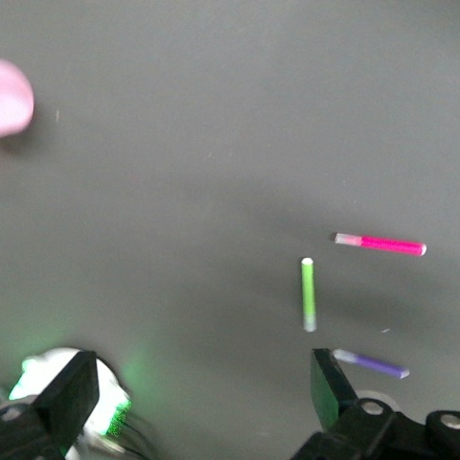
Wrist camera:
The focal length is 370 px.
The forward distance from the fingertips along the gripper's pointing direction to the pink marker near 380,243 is 384mm.
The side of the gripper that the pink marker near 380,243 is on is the right.
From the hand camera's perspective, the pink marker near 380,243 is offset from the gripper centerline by 14mm up.
